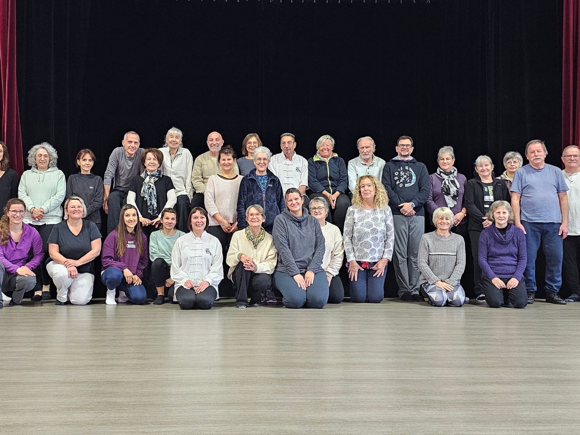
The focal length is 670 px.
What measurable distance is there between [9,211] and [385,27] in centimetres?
448

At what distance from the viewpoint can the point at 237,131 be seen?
7.45 metres

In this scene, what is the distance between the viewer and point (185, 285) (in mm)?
5051

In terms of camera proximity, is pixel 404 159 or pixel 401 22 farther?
pixel 401 22

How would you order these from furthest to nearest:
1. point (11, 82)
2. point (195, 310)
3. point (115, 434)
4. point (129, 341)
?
point (11, 82) > point (195, 310) > point (129, 341) > point (115, 434)

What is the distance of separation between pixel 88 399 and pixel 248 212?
120 inches

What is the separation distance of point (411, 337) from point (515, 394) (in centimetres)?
128

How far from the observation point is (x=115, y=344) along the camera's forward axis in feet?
11.2

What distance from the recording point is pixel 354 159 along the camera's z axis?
6.01 meters

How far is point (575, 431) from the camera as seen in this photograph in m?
2.02

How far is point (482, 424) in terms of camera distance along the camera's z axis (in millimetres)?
2076

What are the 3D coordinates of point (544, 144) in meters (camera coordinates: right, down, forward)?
(2.34, -0.67, 6.08)

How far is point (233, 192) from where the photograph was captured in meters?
5.68

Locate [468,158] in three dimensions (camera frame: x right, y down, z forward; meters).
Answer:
(1.94, -0.64, 7.20)

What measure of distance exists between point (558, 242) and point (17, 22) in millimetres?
5384

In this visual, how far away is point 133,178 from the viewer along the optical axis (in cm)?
566

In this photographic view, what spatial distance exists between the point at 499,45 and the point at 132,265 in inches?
169

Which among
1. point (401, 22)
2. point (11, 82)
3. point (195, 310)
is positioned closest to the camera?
point (195, 310)

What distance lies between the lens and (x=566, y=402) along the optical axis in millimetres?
2328

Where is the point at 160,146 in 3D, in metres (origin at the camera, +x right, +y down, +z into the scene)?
(-1.44, -0.79, 7.39)

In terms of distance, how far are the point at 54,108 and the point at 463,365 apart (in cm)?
509

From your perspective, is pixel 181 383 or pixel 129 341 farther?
pixel 129 341

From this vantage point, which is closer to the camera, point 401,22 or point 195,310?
point 195,310
